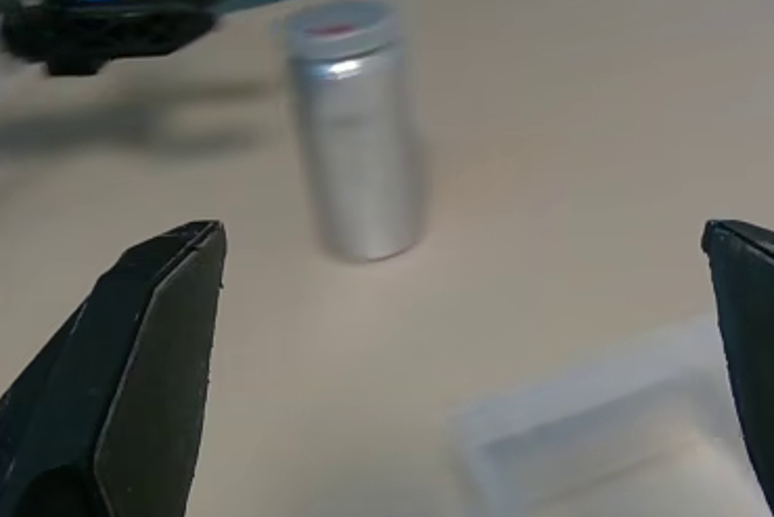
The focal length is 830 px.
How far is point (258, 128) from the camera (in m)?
0.579
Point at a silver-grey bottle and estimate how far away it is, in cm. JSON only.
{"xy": [344, 45], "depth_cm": 35.6}
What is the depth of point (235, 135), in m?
0.578
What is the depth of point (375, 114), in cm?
37.4
